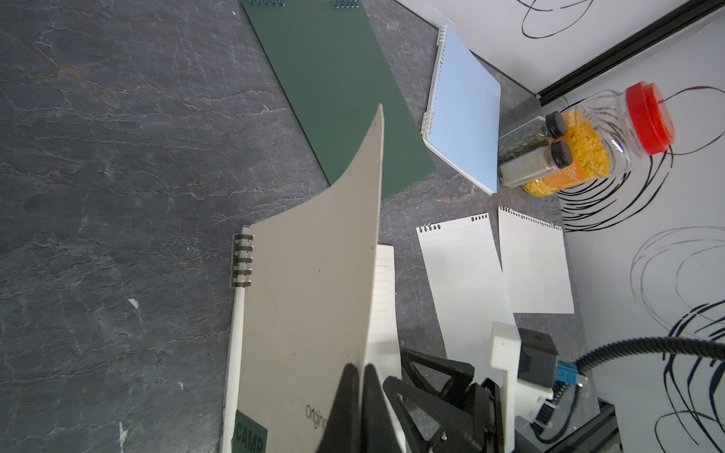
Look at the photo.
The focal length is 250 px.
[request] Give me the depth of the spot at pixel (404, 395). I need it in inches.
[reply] 9.3 inches.
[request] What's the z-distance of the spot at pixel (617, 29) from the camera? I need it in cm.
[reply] 55.0 centimetres.
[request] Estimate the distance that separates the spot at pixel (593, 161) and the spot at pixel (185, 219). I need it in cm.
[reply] 60.8 centimetres.
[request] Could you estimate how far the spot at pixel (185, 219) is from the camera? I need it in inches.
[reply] 8.7 inches.
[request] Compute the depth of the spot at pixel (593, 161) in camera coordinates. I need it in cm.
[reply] 44.0 centimetres.
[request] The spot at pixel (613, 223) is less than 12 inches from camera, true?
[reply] No.
